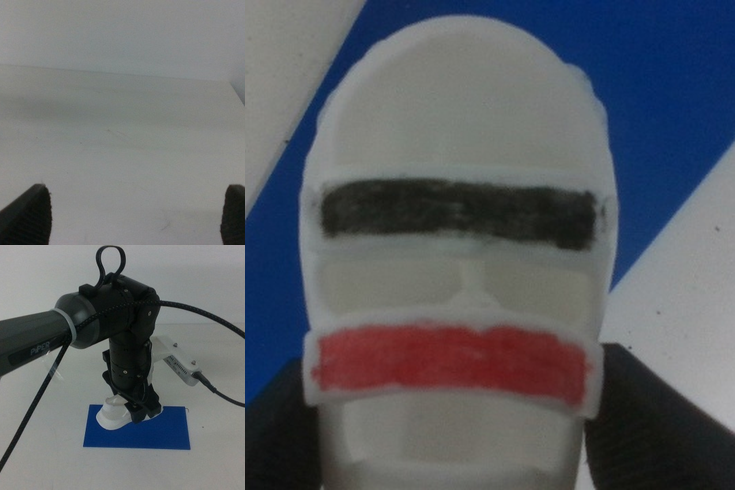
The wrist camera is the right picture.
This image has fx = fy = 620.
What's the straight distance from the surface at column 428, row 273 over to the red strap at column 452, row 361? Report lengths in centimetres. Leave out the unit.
1.3

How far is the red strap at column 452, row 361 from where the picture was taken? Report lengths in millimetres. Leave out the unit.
87

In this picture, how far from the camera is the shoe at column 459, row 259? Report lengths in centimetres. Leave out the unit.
9.0

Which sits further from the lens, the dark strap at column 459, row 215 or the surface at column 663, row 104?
surface at column 663, row 104

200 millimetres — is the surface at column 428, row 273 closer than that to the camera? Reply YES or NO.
YES

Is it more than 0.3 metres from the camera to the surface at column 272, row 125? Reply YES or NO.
NO

